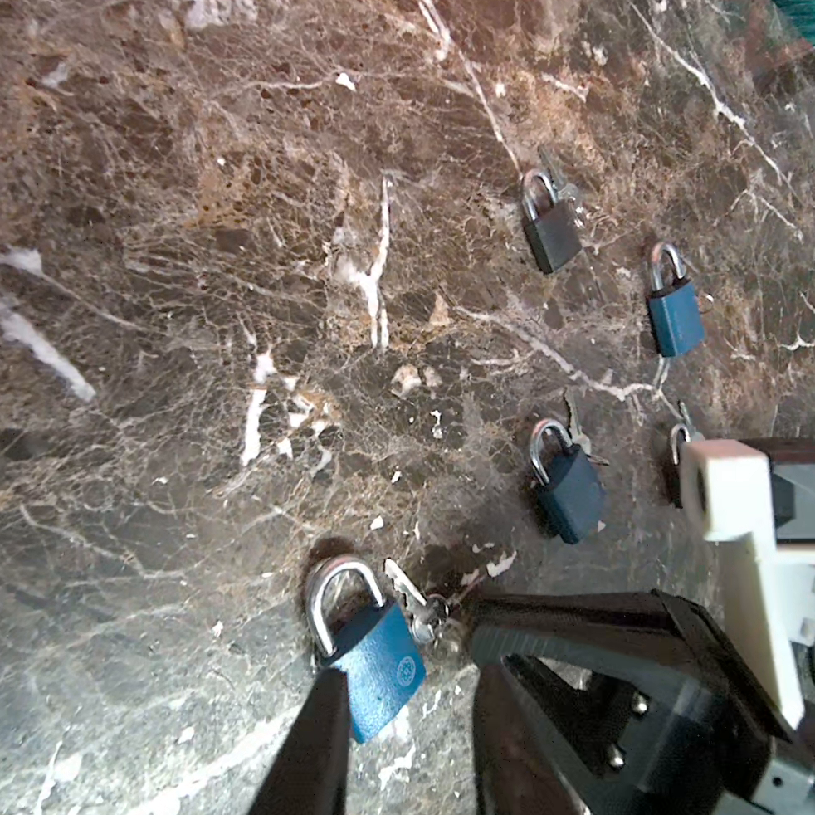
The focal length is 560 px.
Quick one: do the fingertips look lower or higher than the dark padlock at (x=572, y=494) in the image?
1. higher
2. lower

2. lower

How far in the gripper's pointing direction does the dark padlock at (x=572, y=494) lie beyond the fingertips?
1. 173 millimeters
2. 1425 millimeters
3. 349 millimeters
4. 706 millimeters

1. 173 millimeters

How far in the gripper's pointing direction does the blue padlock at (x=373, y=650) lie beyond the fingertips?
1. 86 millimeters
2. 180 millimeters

1. 86 millimeters

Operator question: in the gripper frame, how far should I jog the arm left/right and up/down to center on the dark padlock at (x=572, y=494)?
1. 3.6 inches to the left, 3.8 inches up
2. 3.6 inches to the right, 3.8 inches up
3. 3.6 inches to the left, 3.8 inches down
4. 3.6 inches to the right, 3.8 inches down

4. 3.6 inches to the right, 3.8 inches down

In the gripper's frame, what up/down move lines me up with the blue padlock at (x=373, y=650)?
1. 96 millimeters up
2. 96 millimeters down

2. 96 millimeters down

